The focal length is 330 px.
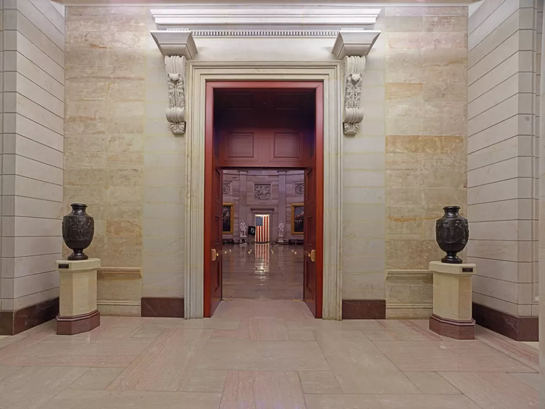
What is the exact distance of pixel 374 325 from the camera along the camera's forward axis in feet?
14.2

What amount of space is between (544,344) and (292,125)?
461cm

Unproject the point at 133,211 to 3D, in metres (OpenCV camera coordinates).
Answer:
(-1.98, 0.10, 4.67)

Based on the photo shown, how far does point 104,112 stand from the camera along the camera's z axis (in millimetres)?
4703

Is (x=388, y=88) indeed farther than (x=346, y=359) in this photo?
Yes

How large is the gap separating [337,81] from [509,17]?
213cm

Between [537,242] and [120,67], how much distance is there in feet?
19.0

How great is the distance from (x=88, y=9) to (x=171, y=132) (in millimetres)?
2153

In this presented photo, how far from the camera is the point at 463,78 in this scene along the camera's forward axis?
4.67 m

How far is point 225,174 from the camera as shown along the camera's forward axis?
23719 millimetres

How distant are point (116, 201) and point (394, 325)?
4.17m

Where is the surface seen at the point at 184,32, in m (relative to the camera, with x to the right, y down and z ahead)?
(-1.16, -2.26, 4.32)

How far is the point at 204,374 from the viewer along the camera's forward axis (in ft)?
9.33

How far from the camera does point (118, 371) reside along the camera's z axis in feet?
9.43

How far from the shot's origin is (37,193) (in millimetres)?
4234

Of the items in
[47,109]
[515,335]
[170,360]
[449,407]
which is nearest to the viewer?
[449,407]

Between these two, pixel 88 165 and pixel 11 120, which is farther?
pixel 88 165

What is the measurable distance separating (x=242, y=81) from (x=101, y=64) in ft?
6.64

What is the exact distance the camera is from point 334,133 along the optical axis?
4633 millimetres

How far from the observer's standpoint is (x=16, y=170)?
12.9ft

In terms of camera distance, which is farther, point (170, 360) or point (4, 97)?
point (4, 97)

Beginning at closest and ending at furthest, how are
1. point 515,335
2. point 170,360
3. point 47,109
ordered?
point 170,360, point 515,335, point 47,109

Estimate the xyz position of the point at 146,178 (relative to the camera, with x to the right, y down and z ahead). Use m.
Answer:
(-1.79, -0.37, 4.68)
